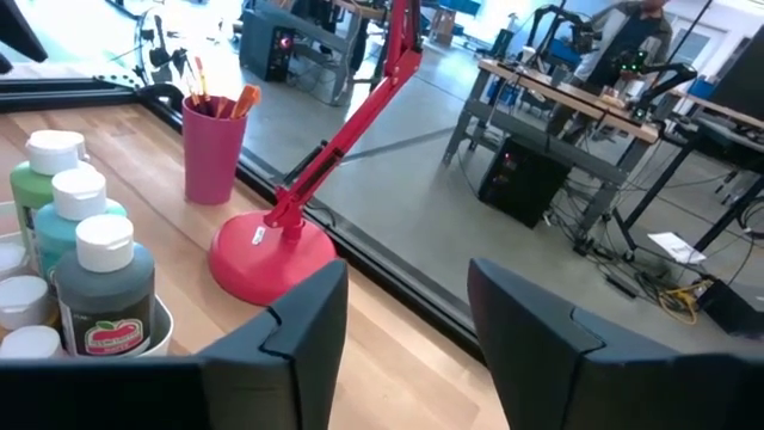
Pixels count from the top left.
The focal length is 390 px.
sideways alignment to the red cup: 214 mm left
the white cap at [104, 231] side-to-side offset: 164 mm left
gripper advance to level with the white cap at [104, 231]: 101 mm
